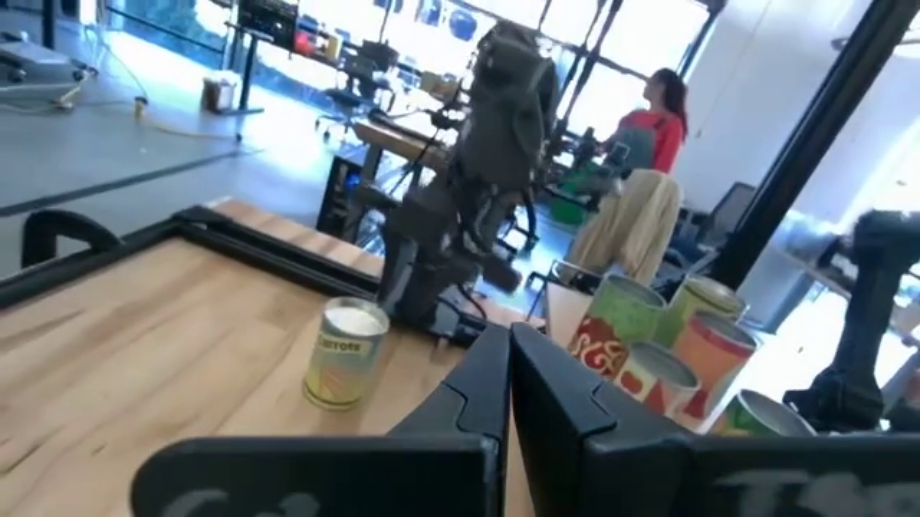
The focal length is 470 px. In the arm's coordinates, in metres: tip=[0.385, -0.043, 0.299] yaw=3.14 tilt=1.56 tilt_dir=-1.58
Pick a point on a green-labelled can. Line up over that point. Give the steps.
Green-labelled can: pixel (355, 322)
Where the gripper would land: below the picture
Offset right in the picture ≈ -0.052 m
Offset up in the picture ≈ 0.319 m
Picture right, in the arm's axes = (cos(yaw), sin(yaw)) = (cos(3.14), sin(3.14)) = (-1.000, 0.002)
Picture up, in the arm's axes = (-sin(yaw), cos(yaw)) = (-0.002, -1.000)
Move = offset right × picture right + offset up × picture up = -0.052 × (-1.000, 0.002) + 0.319 × (-0.002, -1.000) = (0.051, -0.319) m
New position = tip + move = (0.385, -0.043) + (0.051, -0.319) = (0.436, -0.362) m
Length of the move = √(0.051² + (-0.319)²) = 0.323 m
Lined up to begin with (within 0.02 m)? 0.323 ≥ 0.02, so no
